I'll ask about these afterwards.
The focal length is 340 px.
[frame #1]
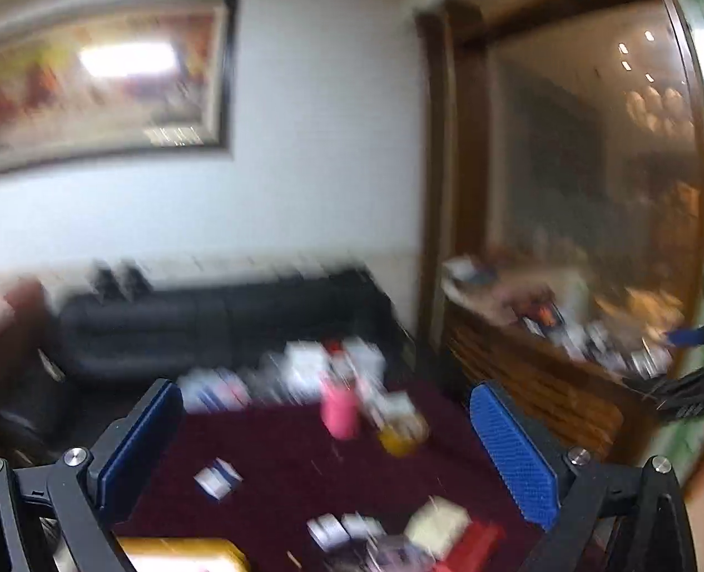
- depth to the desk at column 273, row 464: 64.9 centimeters
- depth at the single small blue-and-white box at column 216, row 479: 54.3 centimeters
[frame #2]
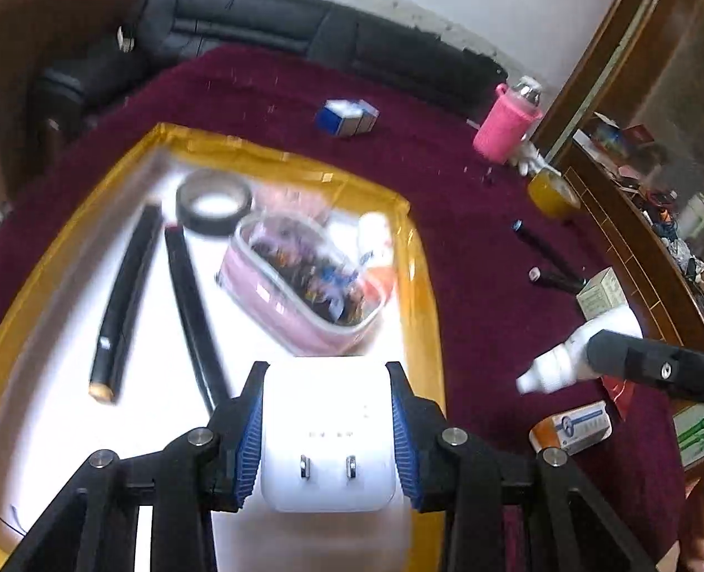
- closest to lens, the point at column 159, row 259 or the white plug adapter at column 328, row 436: the white plug adapter at column 328, row 436
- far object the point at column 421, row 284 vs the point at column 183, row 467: the point at column 421, row 284
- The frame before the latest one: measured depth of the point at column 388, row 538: 46.5 centimeters
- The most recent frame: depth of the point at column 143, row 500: 5.8 centimeters
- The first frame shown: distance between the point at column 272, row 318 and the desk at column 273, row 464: 108.6 centimeters
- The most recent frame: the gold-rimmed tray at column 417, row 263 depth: 23.5 centimeters
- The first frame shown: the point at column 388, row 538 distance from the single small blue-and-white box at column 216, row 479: 33.7 centimeters
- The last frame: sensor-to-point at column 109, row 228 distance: 19.2 centimeters
